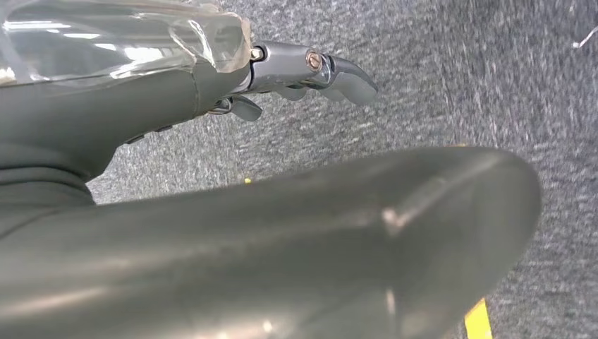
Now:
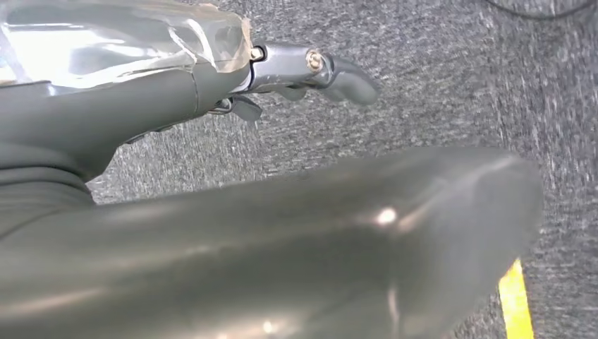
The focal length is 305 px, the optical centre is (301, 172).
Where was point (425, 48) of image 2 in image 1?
[373, 21]
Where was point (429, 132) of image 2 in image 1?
[380, 101]
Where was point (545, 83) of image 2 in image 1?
[484, 47]
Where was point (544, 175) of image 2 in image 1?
[488, 137]
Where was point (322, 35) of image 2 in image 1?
[281, 15]
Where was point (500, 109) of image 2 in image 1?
[444, 75]
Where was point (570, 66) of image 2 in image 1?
[506, 29]
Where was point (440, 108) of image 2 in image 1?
[389, 78]
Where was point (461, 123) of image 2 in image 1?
[409, 91]
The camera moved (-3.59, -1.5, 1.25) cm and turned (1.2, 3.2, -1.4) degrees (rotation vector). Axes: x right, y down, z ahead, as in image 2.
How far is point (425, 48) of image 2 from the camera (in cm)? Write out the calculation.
Match in image 1: (373, 21)
Lens distortion: small
Without the rotation = (373, 21) rotated by (-1.2, -3.2, 1.4) degrees = (358, 32)
Shift in x = 358 - 425 = -67 px
Pixels from centre = 358 - 301 = 57 px
Depth = (focal length · move right - pixels from centre · move ahead) / shift = (305 · (-3.59) - 57 · 1.25) / (-67) = (-1094.95 - 71.25) / (-67) = -1166.2 / (-67) = 17.4 cm
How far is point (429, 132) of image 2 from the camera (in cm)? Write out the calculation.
Match in image 1: (380, 101)
Lens distortion: small
Without the rotation = (380, 101) rotated by (-1.2, -3.2, 1.4) degrees = (363, 110)
Shift in x = 363 - 429 = -66 px
Pixels from centre = 363 - 301 = 62 px
Depth = (focal length · move right - pixels from centre · move ahead) / shift = (305 · (-3.59) - 62 · 1.25) / (-66) = (-1094.95 - 77.5) / (-66) = -1172.45 / (-66) = 17.8 cm
